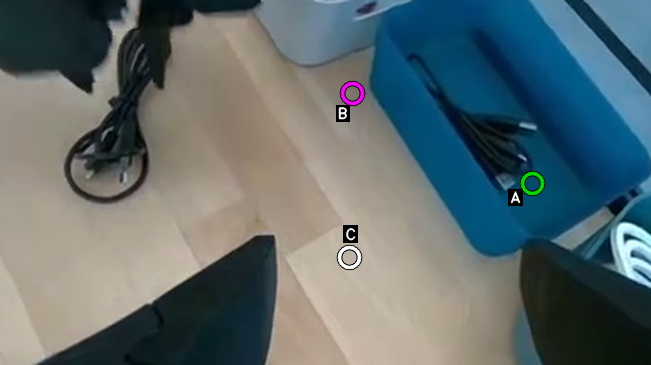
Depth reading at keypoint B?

roughly 16.2 in

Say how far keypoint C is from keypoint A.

roughly 6.2 in

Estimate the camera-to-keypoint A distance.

roughly 16.1 in

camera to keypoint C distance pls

roughly 14.1 in

